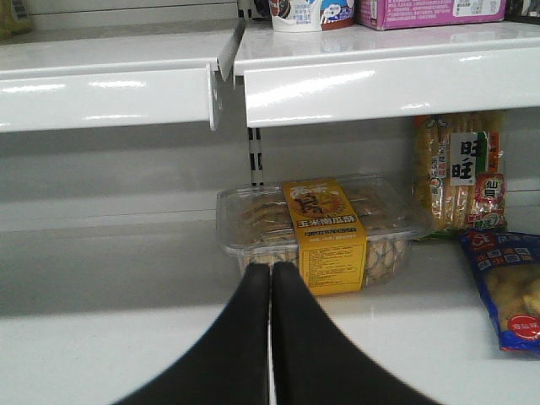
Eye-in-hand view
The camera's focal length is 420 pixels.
the surface at [89, 229] behind the surface at [312, 35] (depth): 14.1 inches
farther from lens, the surface at [6, 183] or the surface at [293, 267]: The surface at [6, 183]
closer to camera (the surface at [74, 83] vs the surface at [213, 18]): The surface at [74, 83]
distance the surface at [89, 229] to the surface at [213, 18]: 14.7 inches
the surface at [209, 255] camera depth: 22.8 inches
